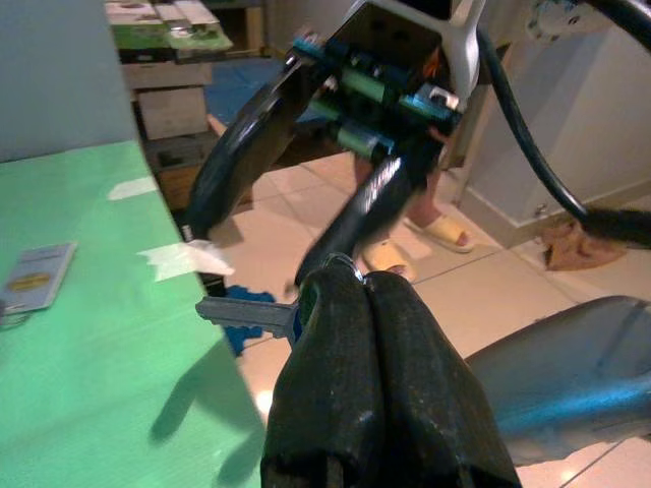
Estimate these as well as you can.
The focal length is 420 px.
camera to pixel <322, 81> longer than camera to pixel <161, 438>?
no

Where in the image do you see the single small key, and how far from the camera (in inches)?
<245, 314>, 5 inches

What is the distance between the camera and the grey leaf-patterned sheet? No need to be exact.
I can't spot any grey leaf-patterned sheet.

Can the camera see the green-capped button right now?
no

